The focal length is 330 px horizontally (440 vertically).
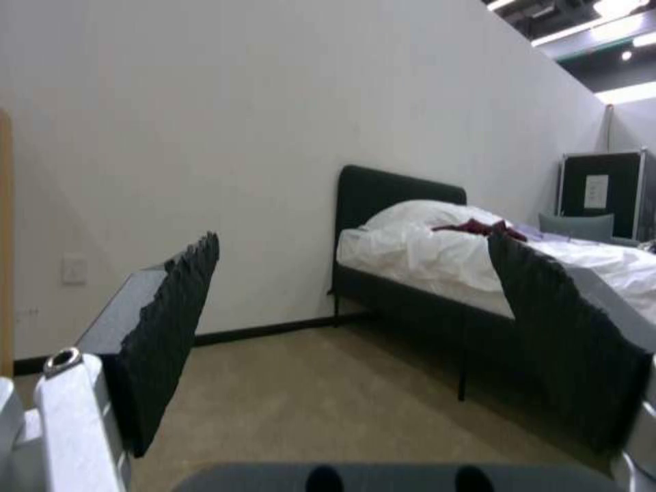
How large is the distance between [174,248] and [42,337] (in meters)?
0.565

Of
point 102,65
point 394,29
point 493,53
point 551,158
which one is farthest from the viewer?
point 551,158

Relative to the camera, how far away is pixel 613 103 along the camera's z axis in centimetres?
500.8

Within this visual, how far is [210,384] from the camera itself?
54.11 inches

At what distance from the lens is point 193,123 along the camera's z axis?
161.8 centimetres

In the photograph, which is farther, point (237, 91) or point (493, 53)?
point (493, 53)

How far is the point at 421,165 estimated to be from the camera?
260.1 centimetres

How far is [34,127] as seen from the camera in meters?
1.292

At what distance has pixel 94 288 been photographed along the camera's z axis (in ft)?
4.715

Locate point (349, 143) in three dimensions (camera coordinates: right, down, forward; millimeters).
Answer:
(131, -503, 2176)

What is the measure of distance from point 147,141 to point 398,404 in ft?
4.612

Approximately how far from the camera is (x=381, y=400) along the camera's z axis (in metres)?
1.367

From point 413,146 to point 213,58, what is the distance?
1.508m

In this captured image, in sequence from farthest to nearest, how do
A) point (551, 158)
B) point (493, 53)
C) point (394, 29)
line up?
point (551, 158) > point (493, 53) > point (394, 29)

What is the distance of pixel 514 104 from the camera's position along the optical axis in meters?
3.394

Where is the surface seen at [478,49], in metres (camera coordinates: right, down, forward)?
(1.337, -1.320, 2.971)

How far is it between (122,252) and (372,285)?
1.233 m

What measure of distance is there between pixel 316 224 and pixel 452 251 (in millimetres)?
880

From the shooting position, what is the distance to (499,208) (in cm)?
333.2

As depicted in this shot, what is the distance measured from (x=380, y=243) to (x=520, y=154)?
257.2cm

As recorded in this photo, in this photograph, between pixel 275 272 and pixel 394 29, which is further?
pixel 394 29

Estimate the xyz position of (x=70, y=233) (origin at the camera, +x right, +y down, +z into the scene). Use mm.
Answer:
(-1086, -38, 1379)

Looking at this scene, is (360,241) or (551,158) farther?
(551,158)
